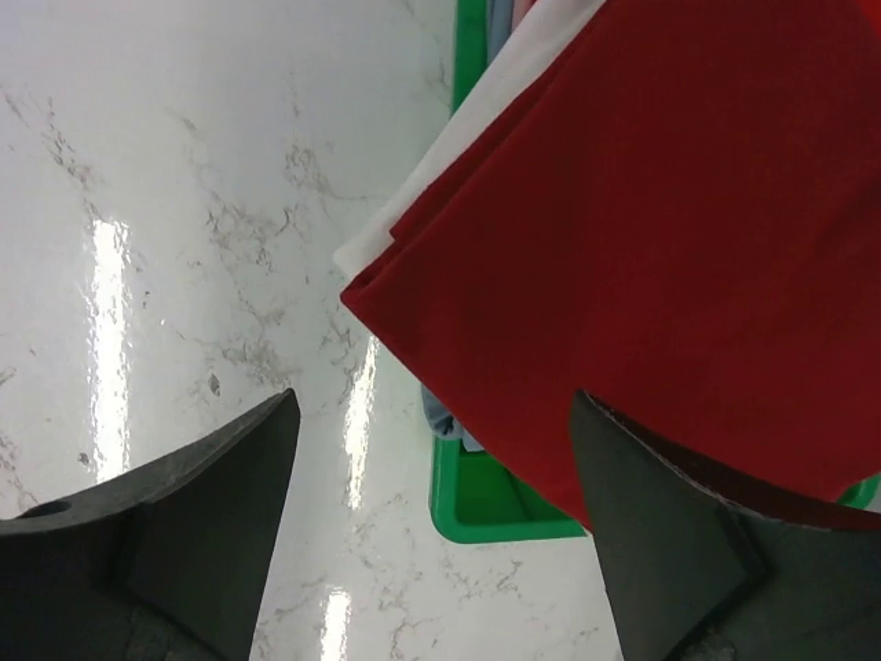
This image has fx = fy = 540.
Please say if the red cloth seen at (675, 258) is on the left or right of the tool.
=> right
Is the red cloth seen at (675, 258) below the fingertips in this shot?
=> no
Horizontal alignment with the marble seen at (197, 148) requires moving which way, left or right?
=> left
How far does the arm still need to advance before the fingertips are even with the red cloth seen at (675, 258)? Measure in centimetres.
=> ~7.3 centimetres
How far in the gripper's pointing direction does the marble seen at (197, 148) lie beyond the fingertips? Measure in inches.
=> ~5.9 inches
